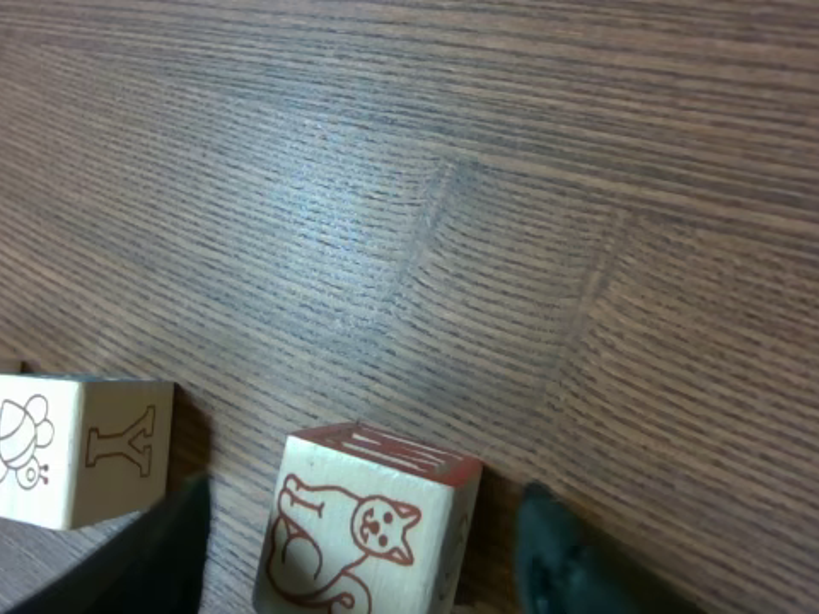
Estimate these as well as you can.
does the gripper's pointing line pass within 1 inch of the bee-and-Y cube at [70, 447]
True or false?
False.

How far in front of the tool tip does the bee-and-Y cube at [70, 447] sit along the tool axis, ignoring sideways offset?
Counting only the direction the gripper points, the bee-and-Y cube at [70, 447] is ahead of the jaw tips by 1.7 centimetres.

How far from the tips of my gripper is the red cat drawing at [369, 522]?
The separation between the fingertips and the red cat drawing at [369, 522] measures 0.9 centimetres.

